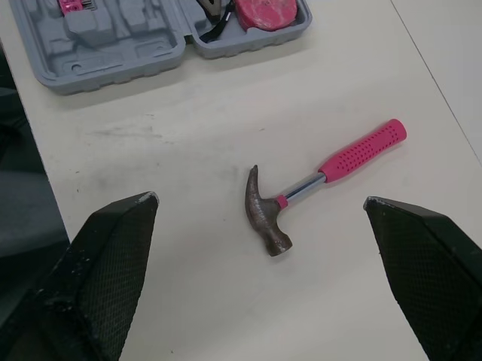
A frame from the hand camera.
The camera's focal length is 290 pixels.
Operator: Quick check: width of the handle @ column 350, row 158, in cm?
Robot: About 2.2 cm
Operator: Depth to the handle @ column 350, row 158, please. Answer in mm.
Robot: About 273 mm
